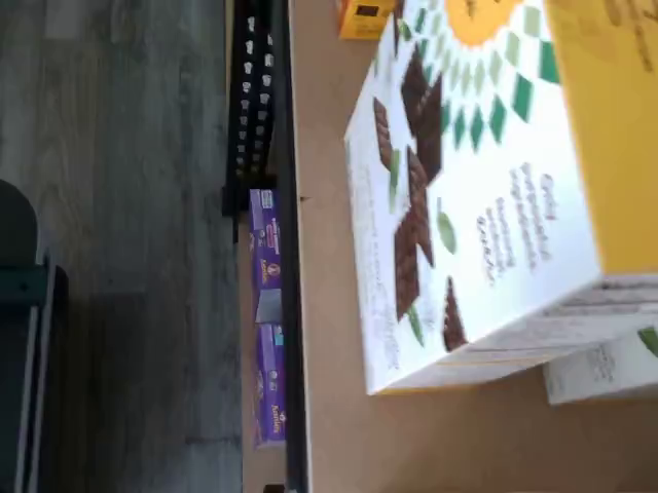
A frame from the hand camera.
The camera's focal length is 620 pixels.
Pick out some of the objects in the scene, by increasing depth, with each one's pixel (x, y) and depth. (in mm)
- white and yellow box: [502, 155], 154 mm
- white and yellow box: [626, 367], 254 mm
- purple box: [269, 394], 727 mm
- purple box: [264, 245], 783 mm

